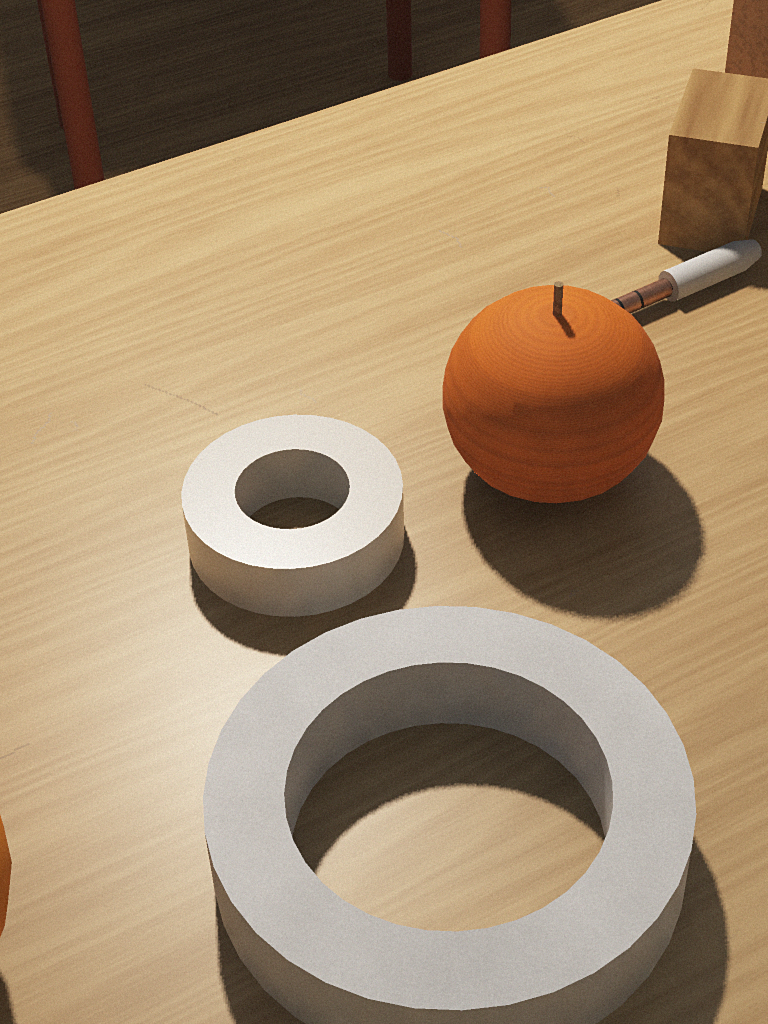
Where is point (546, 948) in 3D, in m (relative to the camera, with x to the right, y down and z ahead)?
(0.035, 0.093, 0.374)

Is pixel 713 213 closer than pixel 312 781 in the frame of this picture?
No

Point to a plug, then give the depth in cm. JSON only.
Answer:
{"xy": [694, 275], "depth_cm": 56.4}

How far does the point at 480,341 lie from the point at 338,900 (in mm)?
165

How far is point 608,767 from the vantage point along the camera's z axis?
0.41 metres

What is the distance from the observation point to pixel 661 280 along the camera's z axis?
563mm

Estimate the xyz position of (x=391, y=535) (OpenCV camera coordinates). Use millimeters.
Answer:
(2, 6, 477)

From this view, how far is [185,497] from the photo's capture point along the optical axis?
1.583ft

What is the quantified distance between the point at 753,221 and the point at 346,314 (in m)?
0.15

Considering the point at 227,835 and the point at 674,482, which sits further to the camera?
the point at 674,482

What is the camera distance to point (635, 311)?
1.856 feet

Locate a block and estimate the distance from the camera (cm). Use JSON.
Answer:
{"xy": [715, 161], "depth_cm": 56.3}

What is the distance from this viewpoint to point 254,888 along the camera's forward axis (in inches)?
15.21

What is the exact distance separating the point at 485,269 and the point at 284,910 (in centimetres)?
26.8

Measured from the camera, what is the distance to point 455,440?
489mm

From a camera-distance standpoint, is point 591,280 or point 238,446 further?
point 591,280

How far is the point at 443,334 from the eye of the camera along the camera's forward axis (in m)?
0.56

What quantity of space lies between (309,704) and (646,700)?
0.08 m

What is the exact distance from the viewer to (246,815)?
0.40 m
